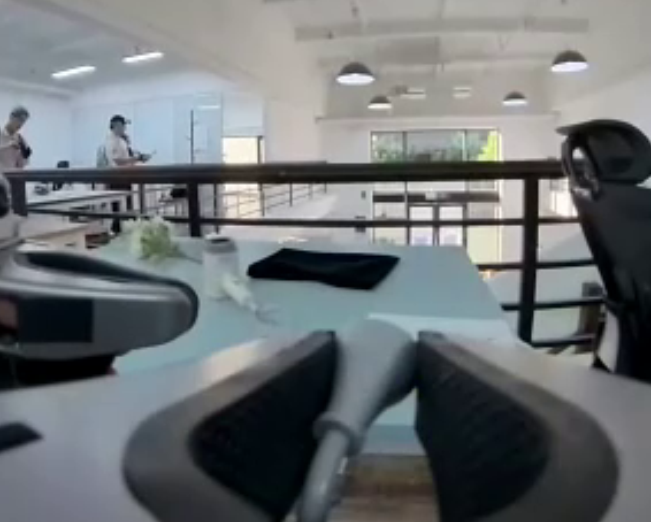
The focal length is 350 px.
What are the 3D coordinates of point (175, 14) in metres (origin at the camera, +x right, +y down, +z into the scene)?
(-1.833, -2.642, 3.192)

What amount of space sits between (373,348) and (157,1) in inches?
169.54

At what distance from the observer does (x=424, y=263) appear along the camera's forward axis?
91.8cm

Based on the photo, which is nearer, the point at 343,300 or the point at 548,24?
the point at 343,300

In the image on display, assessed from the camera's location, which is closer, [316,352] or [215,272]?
[316,352]

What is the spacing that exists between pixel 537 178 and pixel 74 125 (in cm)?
734.0

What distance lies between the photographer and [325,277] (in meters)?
0.823

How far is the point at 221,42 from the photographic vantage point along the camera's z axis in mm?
3976

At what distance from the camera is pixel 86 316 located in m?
0.137

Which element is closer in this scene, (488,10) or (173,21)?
(173,21)

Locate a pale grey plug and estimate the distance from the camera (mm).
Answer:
(360, 362), 109 mm

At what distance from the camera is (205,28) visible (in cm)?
365.6

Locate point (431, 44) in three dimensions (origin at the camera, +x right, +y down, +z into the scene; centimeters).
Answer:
(173.1, -357.4, 482.5)

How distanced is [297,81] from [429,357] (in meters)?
6.248

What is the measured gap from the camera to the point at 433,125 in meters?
5.208

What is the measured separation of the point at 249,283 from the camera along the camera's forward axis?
82.5cm

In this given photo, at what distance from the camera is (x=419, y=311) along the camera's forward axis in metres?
0.651

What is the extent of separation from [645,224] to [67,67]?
24.616 ft
